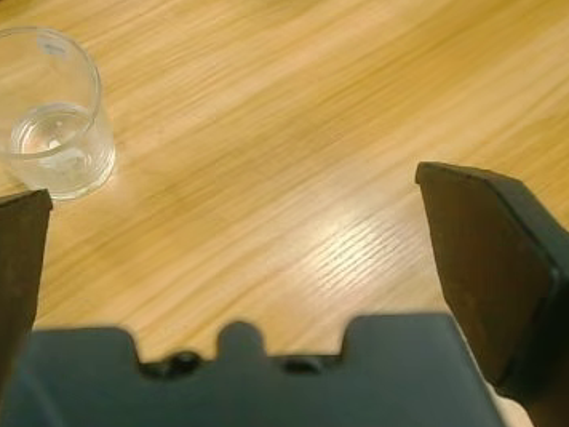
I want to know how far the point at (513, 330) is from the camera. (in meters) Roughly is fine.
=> The depth is 0.09 m.
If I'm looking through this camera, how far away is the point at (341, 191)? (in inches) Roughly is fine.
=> Its depth is about 13 in.
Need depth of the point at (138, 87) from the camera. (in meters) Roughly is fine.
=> It's roughly 0.33 m from the lens.
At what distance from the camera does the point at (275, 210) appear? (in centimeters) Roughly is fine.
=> About 33 cm from the camera.
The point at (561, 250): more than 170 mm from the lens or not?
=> No.
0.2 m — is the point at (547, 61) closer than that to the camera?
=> No.
